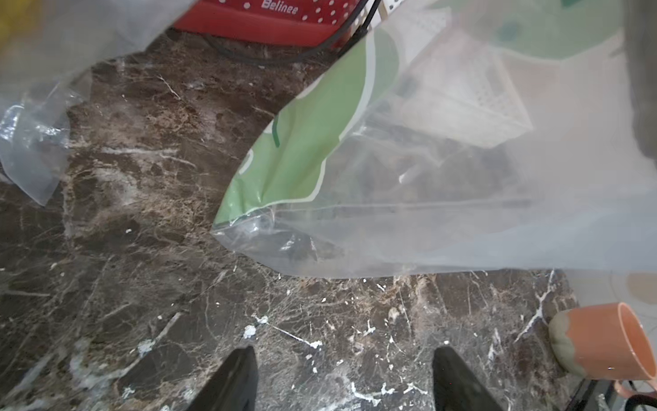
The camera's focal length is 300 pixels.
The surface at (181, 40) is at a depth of 0.288 m.
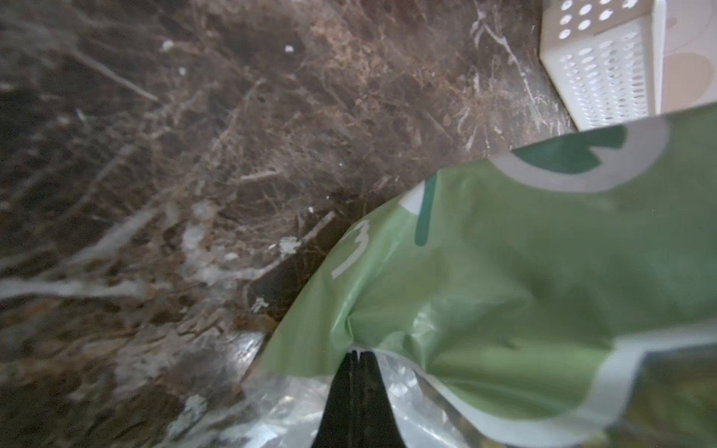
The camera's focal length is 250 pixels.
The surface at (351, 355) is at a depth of 0.089 m.
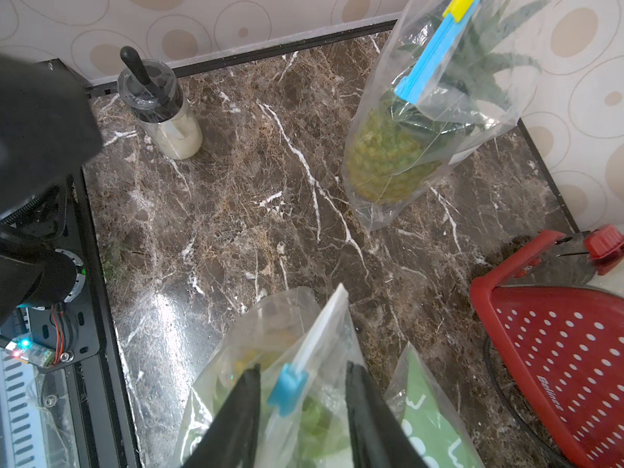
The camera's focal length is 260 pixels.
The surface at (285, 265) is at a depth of 0.374 m.
